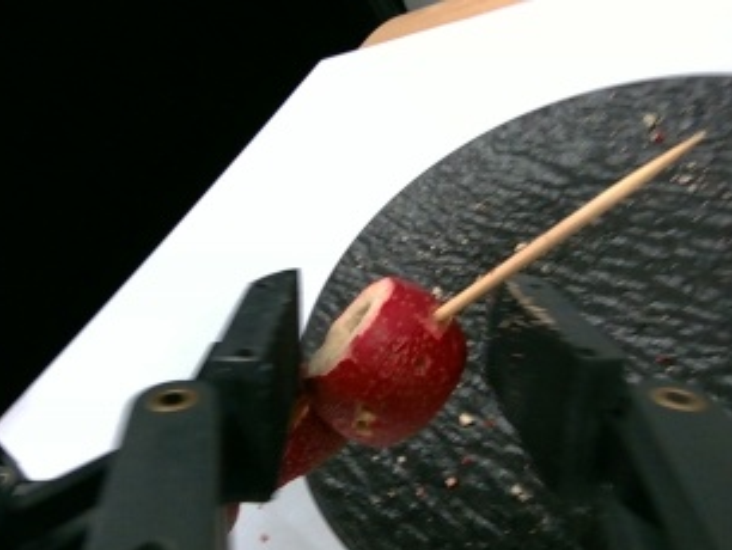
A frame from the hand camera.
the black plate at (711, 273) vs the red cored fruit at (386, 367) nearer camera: red cored fruit
